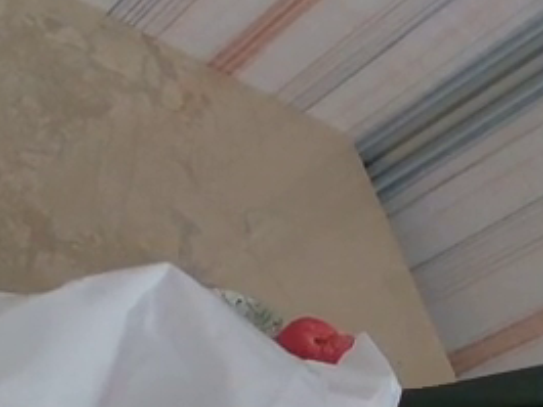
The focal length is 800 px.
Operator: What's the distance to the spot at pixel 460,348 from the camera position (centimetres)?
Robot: 88.5
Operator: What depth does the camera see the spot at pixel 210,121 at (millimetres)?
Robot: 682
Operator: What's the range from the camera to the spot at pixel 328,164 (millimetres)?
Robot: 847
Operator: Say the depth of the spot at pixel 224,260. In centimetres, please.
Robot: 58.1
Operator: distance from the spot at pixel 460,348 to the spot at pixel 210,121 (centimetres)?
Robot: 39.9
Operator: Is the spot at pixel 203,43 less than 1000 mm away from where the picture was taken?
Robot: yep
